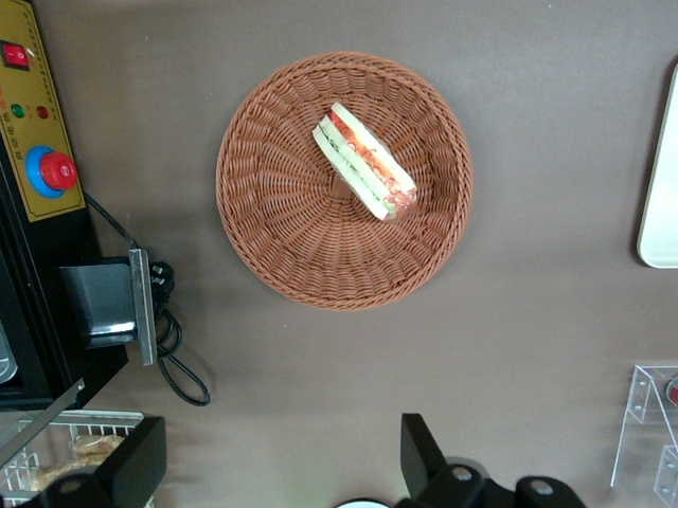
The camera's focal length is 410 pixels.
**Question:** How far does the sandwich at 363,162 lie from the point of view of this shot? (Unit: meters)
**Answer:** Approximately 0.420 meters.

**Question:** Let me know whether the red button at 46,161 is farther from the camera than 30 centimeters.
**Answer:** yes

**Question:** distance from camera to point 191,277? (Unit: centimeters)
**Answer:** Estimated at 56.8 centimeters.

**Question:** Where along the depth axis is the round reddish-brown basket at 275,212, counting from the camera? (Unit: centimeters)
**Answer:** Estimated at 52.0 centimeters.

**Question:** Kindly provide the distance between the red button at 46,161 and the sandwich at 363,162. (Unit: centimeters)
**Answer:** Approximately 34.9 centimeters.

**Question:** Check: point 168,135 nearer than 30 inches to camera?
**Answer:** yes

